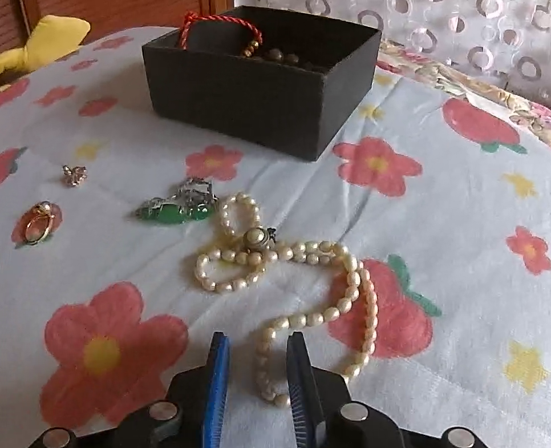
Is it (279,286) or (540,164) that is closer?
(279,286)

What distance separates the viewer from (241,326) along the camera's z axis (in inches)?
5.27

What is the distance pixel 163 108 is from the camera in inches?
9.14

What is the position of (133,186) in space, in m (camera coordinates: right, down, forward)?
(-0.081, -0.023, 0.189)

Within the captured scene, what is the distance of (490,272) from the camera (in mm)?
156

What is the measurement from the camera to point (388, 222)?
0.17m

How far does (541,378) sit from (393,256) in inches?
3.81

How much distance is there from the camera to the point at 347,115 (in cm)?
23.3

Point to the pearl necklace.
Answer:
(353, 278)

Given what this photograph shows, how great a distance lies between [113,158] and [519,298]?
0.25m

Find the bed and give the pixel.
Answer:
(460, 227)

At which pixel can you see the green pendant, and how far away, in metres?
(174, 210), 0.165 metres

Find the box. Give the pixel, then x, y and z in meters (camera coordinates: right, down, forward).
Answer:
(260, 101), at (-0.008, -0.070, 0.192)

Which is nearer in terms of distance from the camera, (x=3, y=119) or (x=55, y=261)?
(x=55, y=261)

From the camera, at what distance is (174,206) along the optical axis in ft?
0.54

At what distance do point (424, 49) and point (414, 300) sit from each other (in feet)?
6.71

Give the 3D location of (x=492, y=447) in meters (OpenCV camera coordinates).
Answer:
(0.088, 0.084, 0.097)

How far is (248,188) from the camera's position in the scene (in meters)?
0.19

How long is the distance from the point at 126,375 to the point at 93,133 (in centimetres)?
18.8

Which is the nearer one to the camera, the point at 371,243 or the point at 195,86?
the point at 371,243

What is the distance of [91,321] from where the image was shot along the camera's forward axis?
0.430ft
